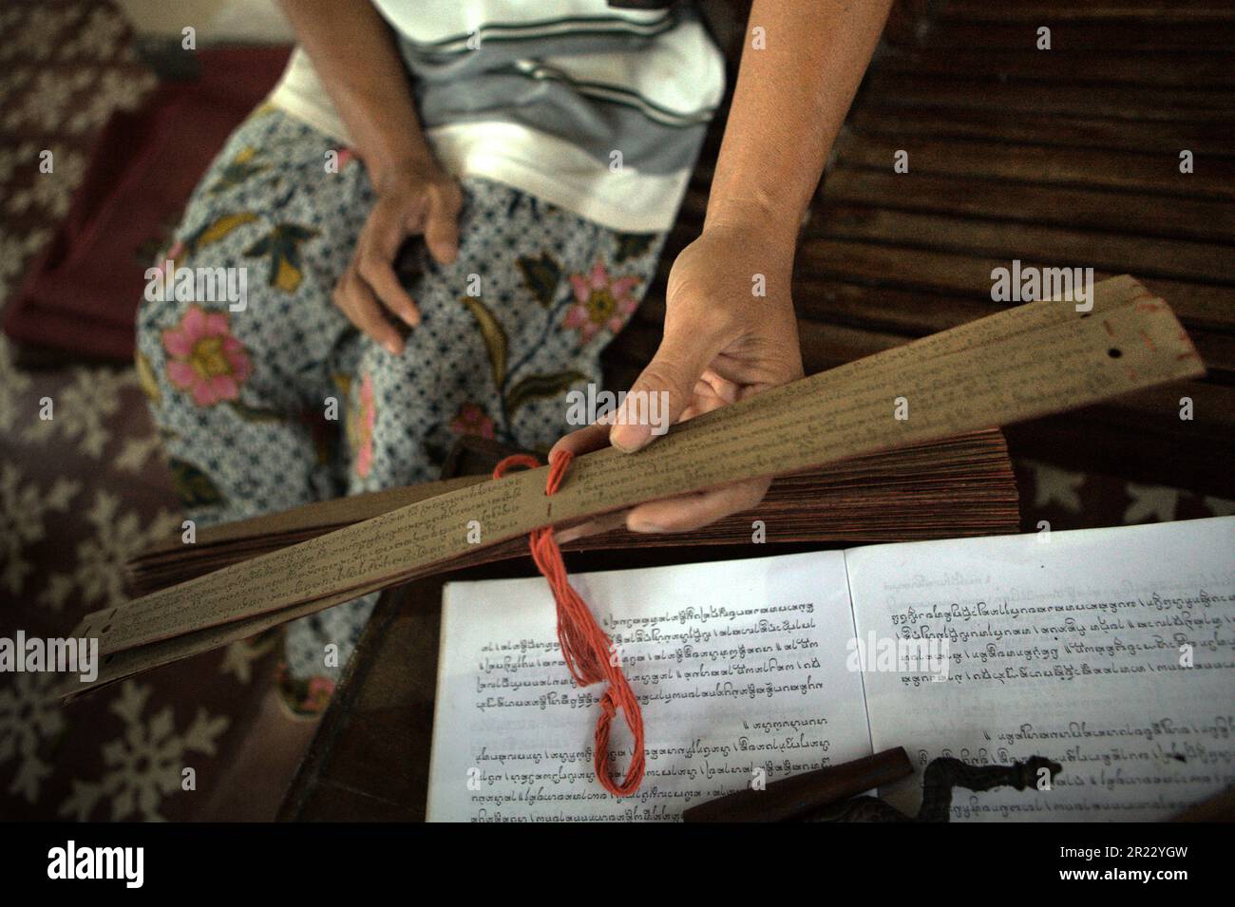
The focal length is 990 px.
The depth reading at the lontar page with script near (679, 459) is 417 mm.
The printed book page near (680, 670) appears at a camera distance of 458 mm.
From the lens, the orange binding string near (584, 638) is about 455 mm away.
